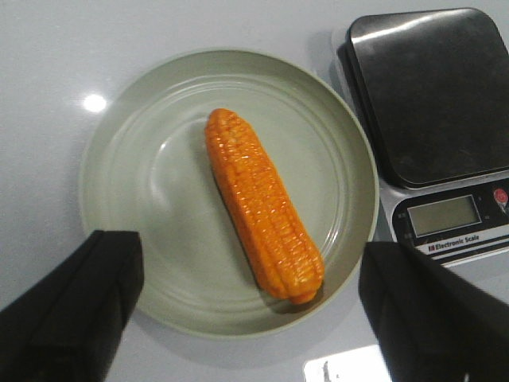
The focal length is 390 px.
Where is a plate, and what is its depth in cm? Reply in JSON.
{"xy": [147, 183], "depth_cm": 26.5}
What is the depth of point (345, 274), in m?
0.255
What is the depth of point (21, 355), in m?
0.065
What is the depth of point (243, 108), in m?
0.299
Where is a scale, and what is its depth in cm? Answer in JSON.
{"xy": [430, 73], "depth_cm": 29.9}
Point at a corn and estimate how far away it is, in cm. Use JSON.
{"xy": [285, 259], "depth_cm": 23.0}
